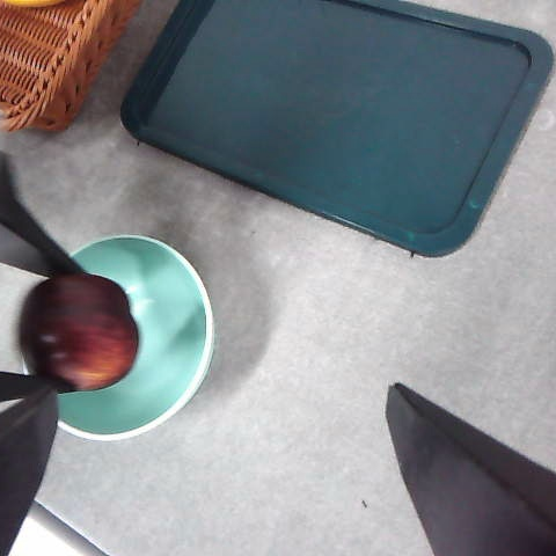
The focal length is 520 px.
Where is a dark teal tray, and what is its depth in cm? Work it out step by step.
Location: (341, 110)
Endpoints: (168, 20), (511, 158)
Apparent span = sqrt((511 - 168)^2 + (158 - 20)^2) = 370 px
Actual span ≈ 27.3 cm
Distance from the camera = focal length * actual span / apparent span = 520 * 27.3 / 370 = 38.4 cm
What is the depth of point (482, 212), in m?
0.32
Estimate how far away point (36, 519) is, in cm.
34.6
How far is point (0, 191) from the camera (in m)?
0.22
